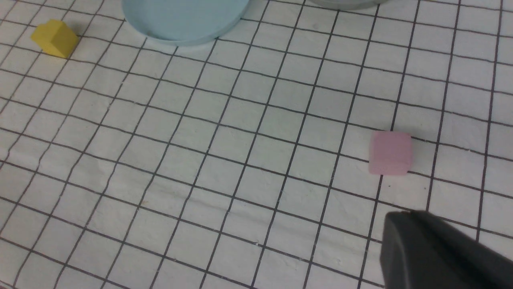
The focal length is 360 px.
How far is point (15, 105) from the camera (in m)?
0.487
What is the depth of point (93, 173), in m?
0.428
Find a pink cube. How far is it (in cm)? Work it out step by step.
Pixel: (390, 153)
Endpoints: (390, 175), (392, 131)
Apparent size = √((392 − 390)² + (175 − 131)²) = 44 px
Physical size ≈ 4.6 cm
Depth = focal length × physical size ÷ apparent size = 360 × 4.6 ÷ 44 = 37.6 cm
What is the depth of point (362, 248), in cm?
35.5
